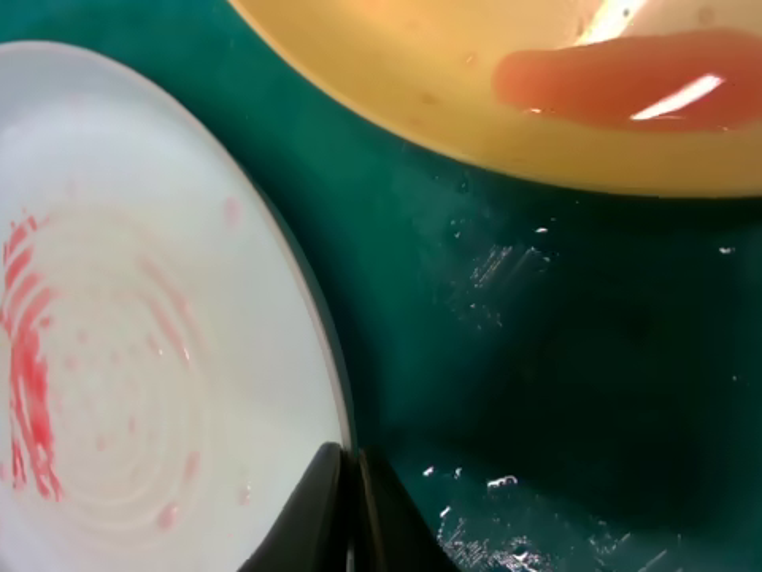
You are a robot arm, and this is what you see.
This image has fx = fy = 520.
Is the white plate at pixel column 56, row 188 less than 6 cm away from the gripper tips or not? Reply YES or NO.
NO
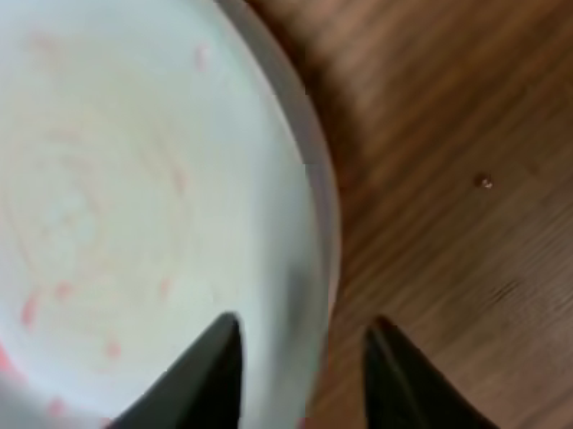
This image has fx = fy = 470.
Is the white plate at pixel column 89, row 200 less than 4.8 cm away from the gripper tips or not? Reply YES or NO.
NO
